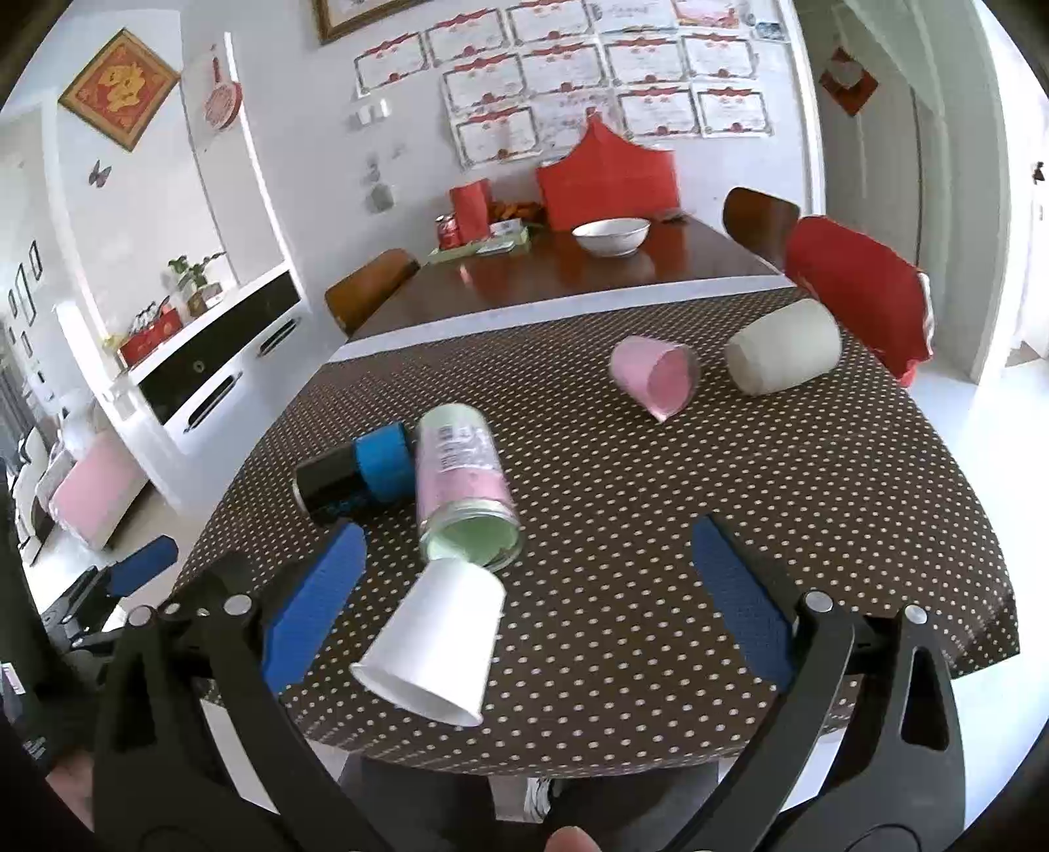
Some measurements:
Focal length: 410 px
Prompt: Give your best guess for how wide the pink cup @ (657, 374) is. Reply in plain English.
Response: Around 3.4 inches across.

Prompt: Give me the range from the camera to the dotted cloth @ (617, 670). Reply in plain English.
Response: About 7.6 inches.

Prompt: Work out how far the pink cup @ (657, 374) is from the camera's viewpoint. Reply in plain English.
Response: Somewhere near 13.8 inches.

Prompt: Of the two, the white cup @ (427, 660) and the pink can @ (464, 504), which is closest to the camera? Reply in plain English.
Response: Looks like the white cup.

